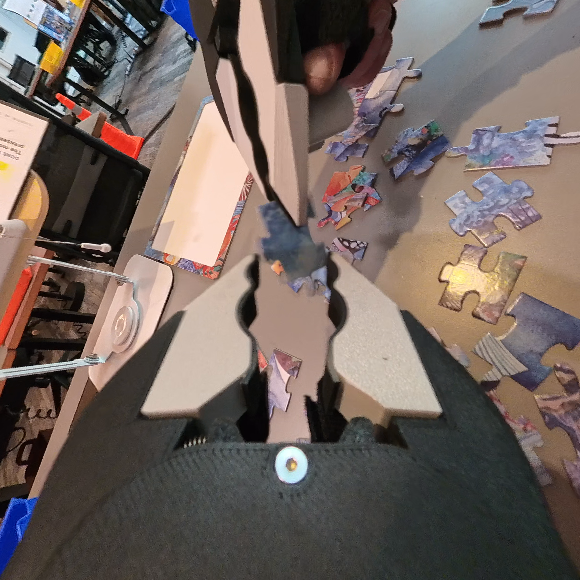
**Question:** Looking at this photo, is the surface at column 242, row 188 or the metal bracket located at column 133, row 309 farther from where the picture was taken?
(A) the metal bracket located at column 133, row 309
(B) the surface at column 242, row 188
**Answer:** (A)

**Question:** If I'm looking through this camera, how far away is the surface at column 525, row 535?
(A) 15 centimetres
(B) 7 centimetres
(C) 10 centimetres
(D) 4 centimetres
**Answer:** (D)

**Question:** Which sits further from the lens, the surface at column 256, row 205 or the surface at column 180, row 379?
(A) the surface at column 256, row 205
(B) the surface at column 180, row 379
**Answer:** (A)

**Question:** Let me know the depth of the surface at column 573, row 272.
(A) 15 centimetres
(B) 24 centimetres
**Answer:** (A)

**Question:** I want to know how far the surface at column 111, row 35 is from the camera.
(A) 884 centimetres
(B) 196 centimetres
(C) 417 centimetres
**Answer:** (C)

**Question:** How far is the surface at column 180, row 379 to the metal bracket located at column 133, row 309?
(A) 41 centimetres
(B) 86 centimetres
(C) 20 centimetres
**Answer:** (A)

